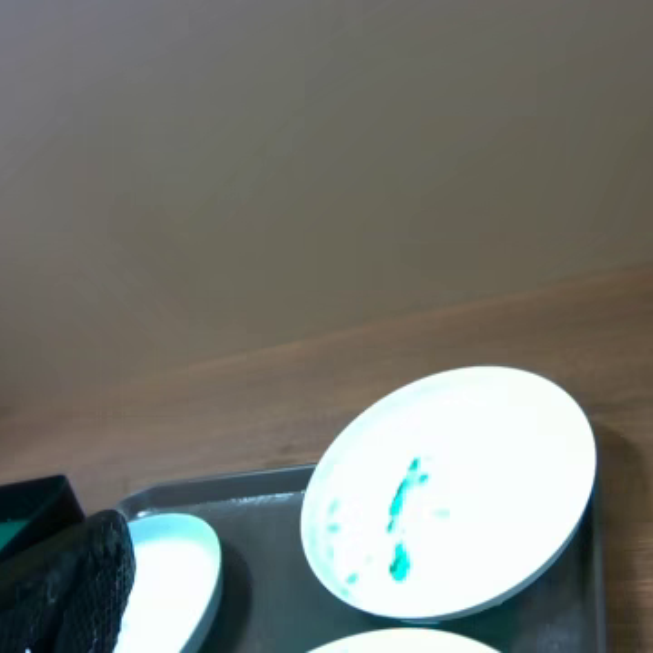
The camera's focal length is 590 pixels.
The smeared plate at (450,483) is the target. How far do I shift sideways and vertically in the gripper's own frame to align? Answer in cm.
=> Move 2.0 cm to the right and 17.2 cm down.
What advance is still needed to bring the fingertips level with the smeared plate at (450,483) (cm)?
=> Looks like 22.2 cm.
